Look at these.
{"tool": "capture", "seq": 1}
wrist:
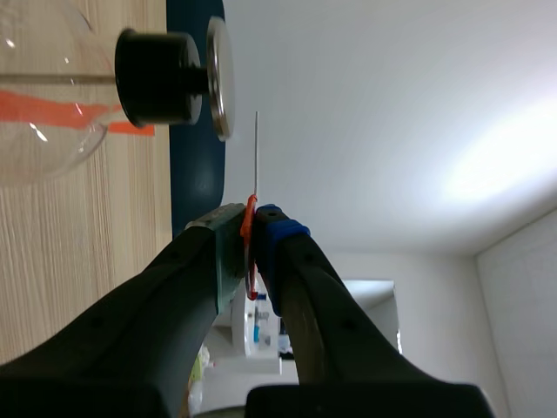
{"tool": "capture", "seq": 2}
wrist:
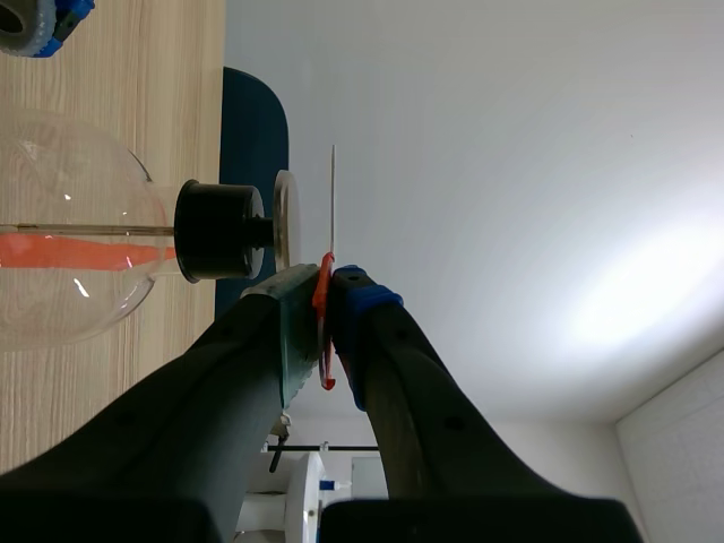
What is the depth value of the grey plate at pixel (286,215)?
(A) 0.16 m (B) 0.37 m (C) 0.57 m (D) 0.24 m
A
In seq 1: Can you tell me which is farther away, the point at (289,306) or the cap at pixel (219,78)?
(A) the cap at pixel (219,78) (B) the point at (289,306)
A
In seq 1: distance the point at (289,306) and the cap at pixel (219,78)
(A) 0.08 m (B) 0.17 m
A
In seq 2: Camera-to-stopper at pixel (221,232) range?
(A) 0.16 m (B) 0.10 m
A
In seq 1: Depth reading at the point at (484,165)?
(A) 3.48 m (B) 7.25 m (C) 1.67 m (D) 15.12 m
C
